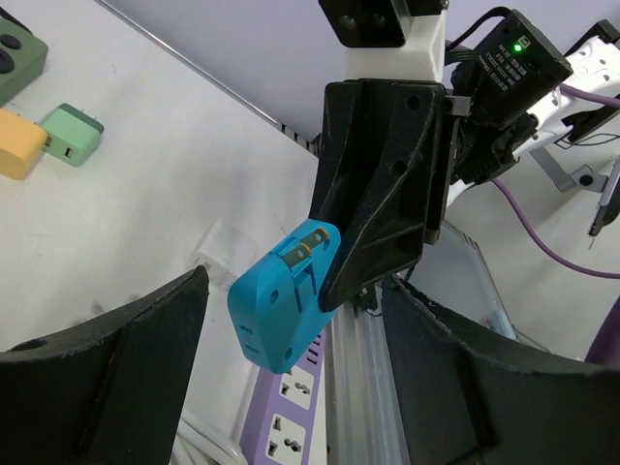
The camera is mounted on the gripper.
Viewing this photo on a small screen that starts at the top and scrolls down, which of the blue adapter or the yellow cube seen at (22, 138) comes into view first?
the yellow cube
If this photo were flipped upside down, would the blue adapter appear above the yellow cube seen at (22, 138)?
yes
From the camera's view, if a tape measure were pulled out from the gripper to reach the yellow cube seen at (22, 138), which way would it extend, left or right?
left
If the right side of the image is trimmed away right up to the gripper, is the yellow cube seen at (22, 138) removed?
no
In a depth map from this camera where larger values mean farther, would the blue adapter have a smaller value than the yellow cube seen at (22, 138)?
yes
